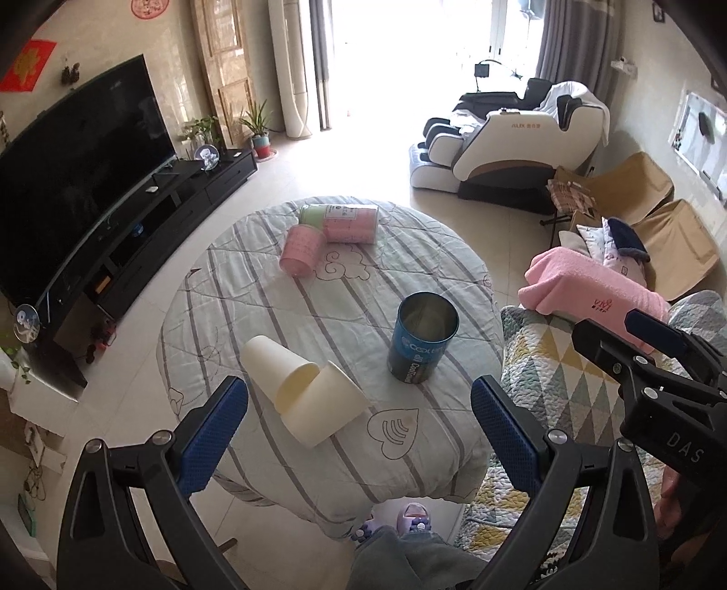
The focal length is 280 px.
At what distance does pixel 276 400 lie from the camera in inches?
10.97

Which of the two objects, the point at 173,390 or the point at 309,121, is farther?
the point at 309,121

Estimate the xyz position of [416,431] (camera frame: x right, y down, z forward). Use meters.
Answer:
(0.072, 0.161, 0.307)

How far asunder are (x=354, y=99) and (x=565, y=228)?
2.63 metres

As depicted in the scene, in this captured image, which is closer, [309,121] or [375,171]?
[375,171]

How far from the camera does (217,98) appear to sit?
1560 mm

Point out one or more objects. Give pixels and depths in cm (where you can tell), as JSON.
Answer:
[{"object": "quilted cloth", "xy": [409, 436], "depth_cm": 30.3}, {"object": "upright blue tin", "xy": [423, 338]}]

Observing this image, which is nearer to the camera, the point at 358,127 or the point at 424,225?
the point at 424,225

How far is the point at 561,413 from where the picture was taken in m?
0.59

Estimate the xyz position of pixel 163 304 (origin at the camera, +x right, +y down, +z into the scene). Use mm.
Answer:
(-1074, 34, 1291)

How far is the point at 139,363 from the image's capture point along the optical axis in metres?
1.09

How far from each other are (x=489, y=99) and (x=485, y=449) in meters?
2.15

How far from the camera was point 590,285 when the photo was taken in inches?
24.52

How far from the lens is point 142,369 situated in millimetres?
1068

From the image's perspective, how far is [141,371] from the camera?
106.0 centimetres

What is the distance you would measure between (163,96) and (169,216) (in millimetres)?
921

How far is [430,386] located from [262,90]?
283.9 cm

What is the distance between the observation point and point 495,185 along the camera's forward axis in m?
1.57
